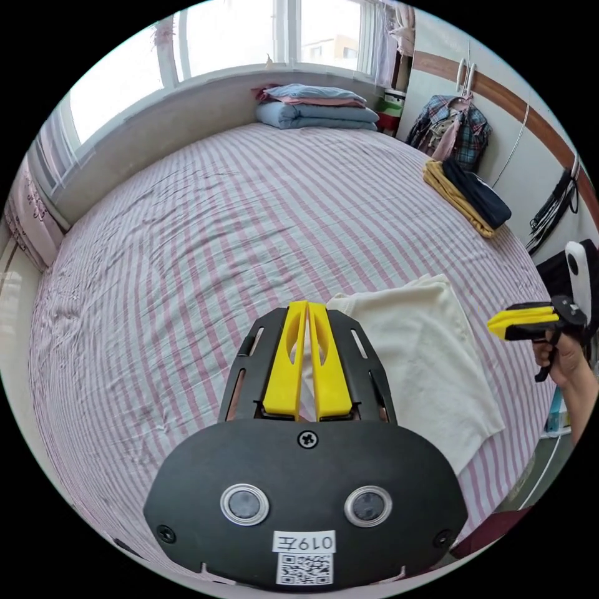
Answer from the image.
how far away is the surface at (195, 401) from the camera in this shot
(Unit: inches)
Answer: 7.1 inches
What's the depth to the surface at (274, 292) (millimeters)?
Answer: 231 millimeters
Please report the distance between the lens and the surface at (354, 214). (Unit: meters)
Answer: 0.290 meters
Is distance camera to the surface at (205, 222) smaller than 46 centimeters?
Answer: yep
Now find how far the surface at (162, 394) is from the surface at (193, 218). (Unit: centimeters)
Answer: 32.2 centimeters
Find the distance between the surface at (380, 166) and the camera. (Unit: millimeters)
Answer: 384 millimeters
